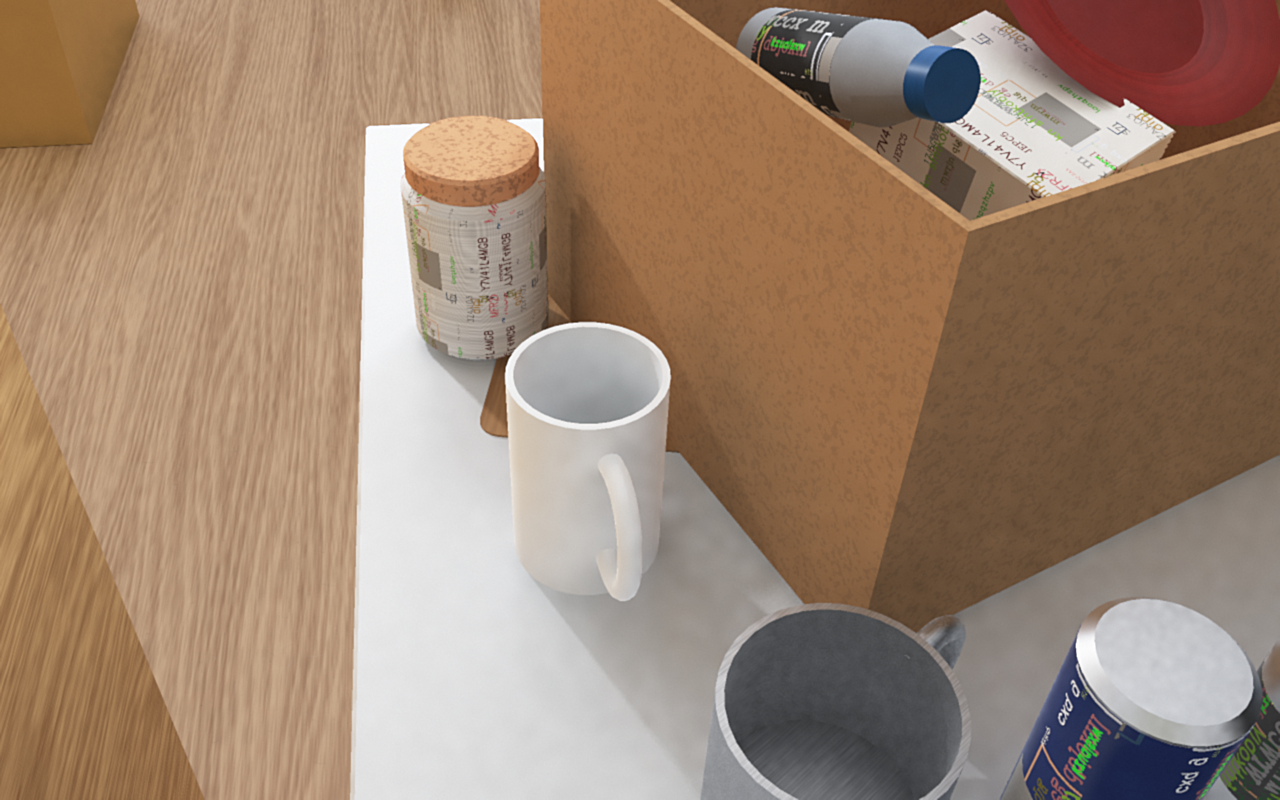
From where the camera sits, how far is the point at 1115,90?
0.56 meters

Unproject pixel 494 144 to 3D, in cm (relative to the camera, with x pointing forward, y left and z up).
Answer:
(58.9, 7.4, 13.0)

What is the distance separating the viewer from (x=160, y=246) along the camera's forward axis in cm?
230.9

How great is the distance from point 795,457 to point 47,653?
0.72 m

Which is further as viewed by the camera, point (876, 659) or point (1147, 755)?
point (876, 659)

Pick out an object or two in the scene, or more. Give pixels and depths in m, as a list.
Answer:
- bottle (862, 66): 0.492 m
- mug (587, 456): 0.464 m

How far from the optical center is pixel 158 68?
2.88 metres

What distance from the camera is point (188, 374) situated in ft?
6.64

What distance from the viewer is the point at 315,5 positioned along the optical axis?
318.5 centimetres

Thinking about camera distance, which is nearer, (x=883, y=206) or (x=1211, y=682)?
(x=1211, y=682)

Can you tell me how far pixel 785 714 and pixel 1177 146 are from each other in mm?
487

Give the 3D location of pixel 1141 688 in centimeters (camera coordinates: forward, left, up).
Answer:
(33.5, -14.5, -8.3)

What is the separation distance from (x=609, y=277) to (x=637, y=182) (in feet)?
0.24

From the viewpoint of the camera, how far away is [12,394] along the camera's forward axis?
0.90m

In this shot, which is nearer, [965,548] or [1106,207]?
[1106,207]

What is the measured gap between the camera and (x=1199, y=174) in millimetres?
398

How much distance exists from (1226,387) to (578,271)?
325 millimetres

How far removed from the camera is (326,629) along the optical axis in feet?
5.35
